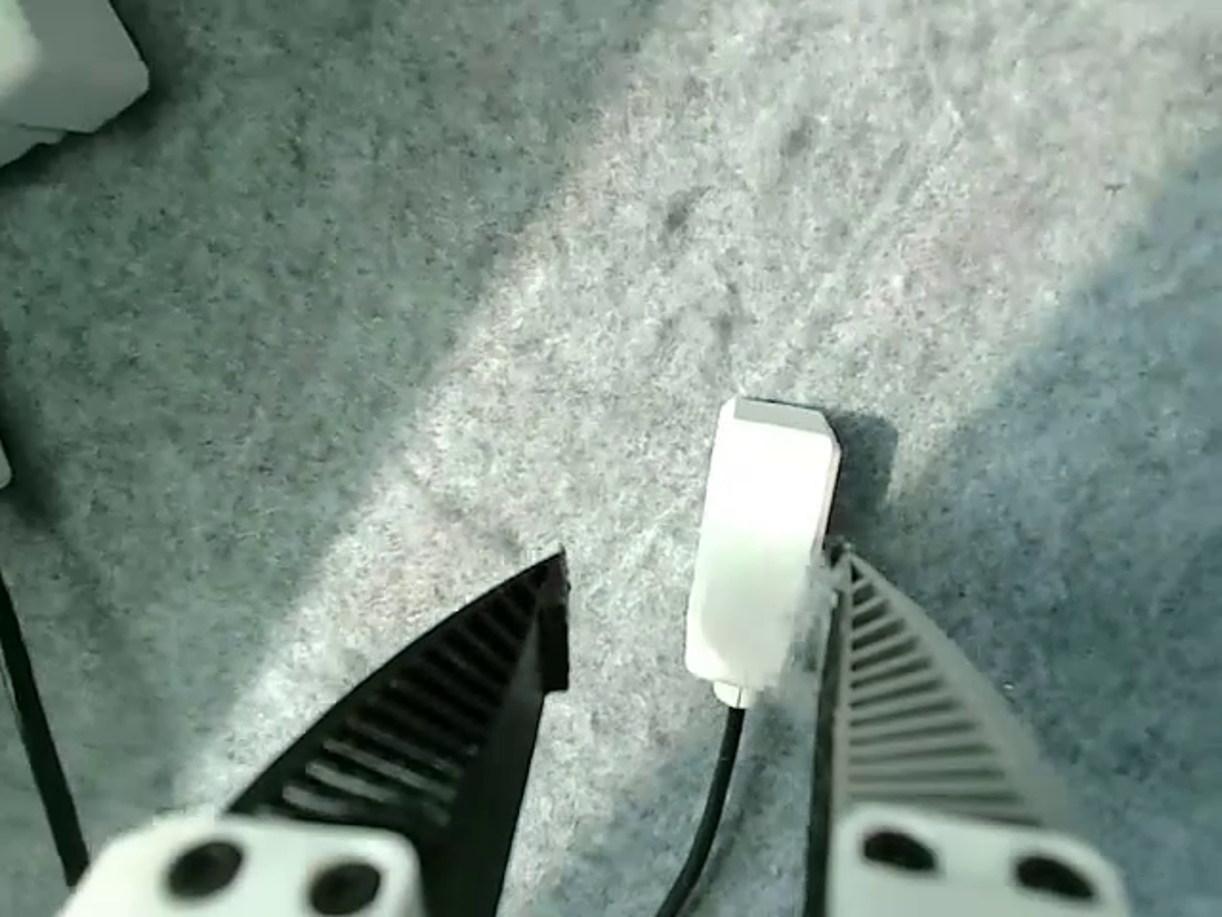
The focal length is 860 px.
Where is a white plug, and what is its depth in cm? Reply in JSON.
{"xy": [774, 463], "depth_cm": 14.8}
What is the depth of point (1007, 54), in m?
0.152
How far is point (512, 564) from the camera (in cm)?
18.4
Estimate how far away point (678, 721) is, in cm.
18.8
